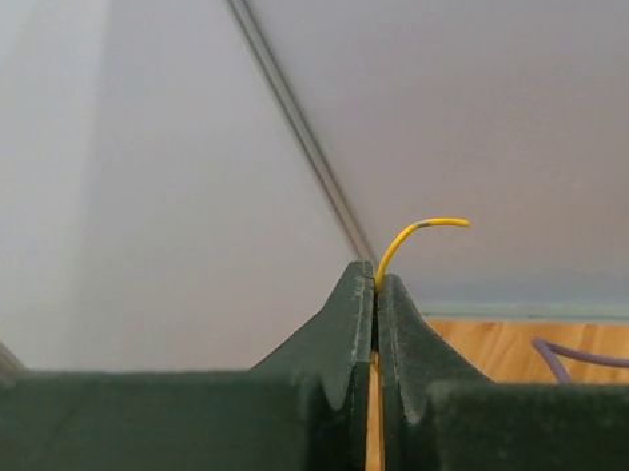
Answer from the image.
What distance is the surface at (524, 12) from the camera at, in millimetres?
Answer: 722 millimetres.
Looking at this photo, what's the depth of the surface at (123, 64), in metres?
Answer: 0.808 metres.
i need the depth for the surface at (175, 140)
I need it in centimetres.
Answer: 86.5 centimetres.
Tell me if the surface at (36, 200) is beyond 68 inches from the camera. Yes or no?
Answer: No.
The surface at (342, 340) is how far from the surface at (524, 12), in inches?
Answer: 29.5 inches.
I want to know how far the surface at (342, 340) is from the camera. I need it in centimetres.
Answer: 9.6 centimetres.
